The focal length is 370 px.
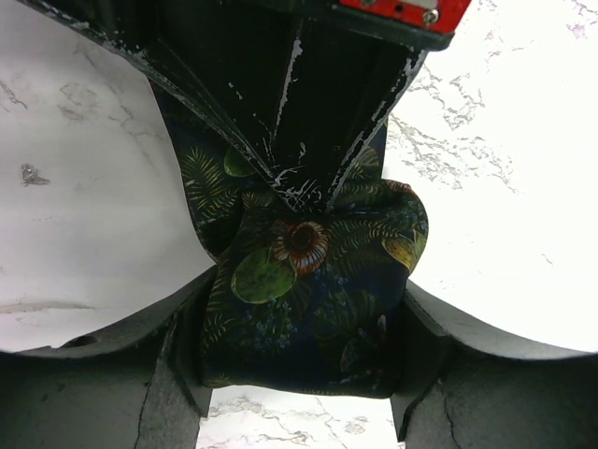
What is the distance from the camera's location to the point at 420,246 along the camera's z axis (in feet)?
0.39

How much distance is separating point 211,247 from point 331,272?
0.05 m

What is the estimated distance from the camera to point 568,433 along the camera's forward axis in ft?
0.15

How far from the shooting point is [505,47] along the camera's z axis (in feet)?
0.47

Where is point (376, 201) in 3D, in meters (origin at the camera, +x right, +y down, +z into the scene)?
(0.025, -0.009, 0.128)

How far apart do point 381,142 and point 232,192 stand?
58 mm

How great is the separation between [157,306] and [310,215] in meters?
0.06

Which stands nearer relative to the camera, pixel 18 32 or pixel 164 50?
pixel 164 50

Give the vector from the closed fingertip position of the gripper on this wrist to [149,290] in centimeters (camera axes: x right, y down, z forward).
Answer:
(-6.3, 0.8, 0.2)

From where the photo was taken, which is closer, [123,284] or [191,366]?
[191,366]

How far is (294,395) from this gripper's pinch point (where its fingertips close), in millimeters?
72

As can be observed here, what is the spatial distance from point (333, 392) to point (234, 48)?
0.307ft

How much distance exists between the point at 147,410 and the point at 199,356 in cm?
3.2

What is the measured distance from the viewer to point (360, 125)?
94mm

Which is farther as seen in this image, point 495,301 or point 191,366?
point 495,301

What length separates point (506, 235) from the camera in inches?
6.71

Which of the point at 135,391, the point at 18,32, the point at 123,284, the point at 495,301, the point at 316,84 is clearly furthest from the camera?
the point at 495,301

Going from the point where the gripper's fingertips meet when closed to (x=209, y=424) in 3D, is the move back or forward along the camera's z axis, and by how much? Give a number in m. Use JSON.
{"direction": "forward", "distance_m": 0.029}

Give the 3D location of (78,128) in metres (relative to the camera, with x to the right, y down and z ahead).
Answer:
(-0.080, -0.034, 0.128)

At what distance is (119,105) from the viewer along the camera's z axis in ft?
0.42

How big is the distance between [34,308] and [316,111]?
0.453 ft

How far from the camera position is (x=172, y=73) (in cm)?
8.7

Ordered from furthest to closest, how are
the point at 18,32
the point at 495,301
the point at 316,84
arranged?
the point at 495,301 → the point at 18,32 → the point at 316,84

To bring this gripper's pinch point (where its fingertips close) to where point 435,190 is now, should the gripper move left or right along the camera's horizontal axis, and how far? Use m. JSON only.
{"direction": "right", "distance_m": 0.058}

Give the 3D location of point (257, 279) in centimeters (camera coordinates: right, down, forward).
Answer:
(-1.4, 1.6, 10.9)

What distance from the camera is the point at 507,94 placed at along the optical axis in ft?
0.49

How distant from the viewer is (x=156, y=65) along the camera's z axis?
0.08 metres
